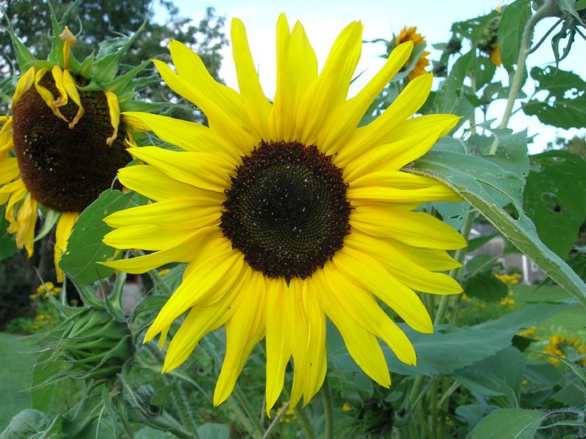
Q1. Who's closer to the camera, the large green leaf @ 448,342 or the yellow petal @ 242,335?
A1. The yellow petal

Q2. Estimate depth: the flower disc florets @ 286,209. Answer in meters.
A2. Approx. 0.490 metres

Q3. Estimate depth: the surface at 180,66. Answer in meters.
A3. Approx. 0.434 metres

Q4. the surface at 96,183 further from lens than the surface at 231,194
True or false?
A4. True

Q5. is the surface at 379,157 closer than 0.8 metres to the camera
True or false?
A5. True

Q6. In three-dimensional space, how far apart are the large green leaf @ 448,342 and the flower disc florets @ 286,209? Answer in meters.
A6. Approx. 0.131 metres

